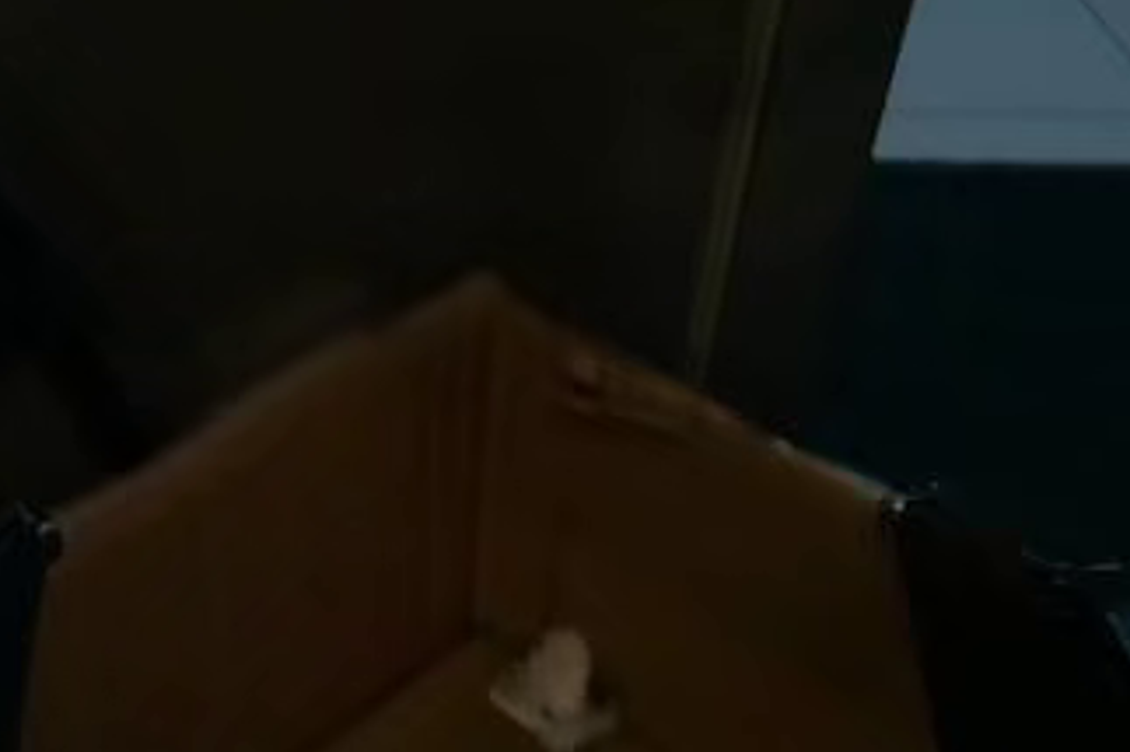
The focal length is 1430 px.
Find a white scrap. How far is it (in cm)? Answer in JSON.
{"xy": [547, 690], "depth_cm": 52.9}
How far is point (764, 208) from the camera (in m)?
0.620
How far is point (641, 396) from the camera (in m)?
0.462
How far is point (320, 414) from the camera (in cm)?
45.3
